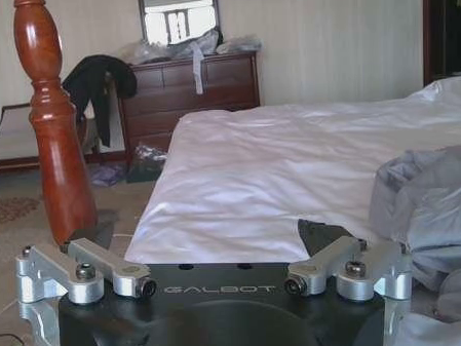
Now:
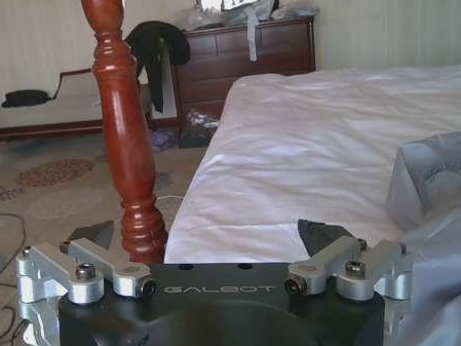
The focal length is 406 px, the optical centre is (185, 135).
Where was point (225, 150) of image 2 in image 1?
[169, 197]
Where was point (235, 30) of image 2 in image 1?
[181, 64]
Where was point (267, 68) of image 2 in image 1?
[213, 100]
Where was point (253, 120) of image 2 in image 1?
[197, 162]
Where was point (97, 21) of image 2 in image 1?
[33, 69]
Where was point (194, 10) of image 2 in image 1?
[140, 45]
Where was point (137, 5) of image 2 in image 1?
[82, 39]
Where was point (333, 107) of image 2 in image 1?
[275, 147]
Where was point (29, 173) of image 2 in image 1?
out of view
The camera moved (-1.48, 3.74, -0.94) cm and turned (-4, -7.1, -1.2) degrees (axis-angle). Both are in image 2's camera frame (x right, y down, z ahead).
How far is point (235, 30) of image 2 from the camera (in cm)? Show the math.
Same point in image 1: (181, 64)
Lens distortion: small
Corrected for the turn = (181, 64) rotated by (4, 7.1, 1.2) degrees = (234, 34)
Disparity in y = 34 - 30 = 4 px, too small to triangulate
Depth by eye: about 321.4 cm
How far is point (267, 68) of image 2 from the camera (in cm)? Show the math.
Same point in image 1: (213, 100)
Lens distortion: small
Corrected for the turn = (213, 100) rotated by (4, 7.1, 1.2) degrees = (266, 72)
Disparity in y = 72 - 68 = 4 px, too small to triangulate
Depth by eye: about 325.1 cm
